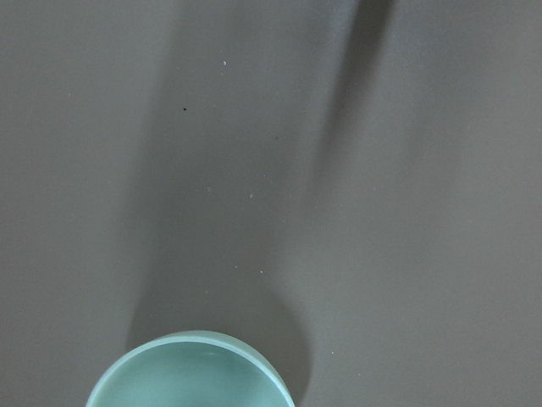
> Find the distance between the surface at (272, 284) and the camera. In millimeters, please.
279 millimeters
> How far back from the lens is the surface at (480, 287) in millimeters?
272 millimeters
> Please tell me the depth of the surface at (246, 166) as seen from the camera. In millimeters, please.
277 millimeters
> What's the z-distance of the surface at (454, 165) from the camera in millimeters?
270 millimeters
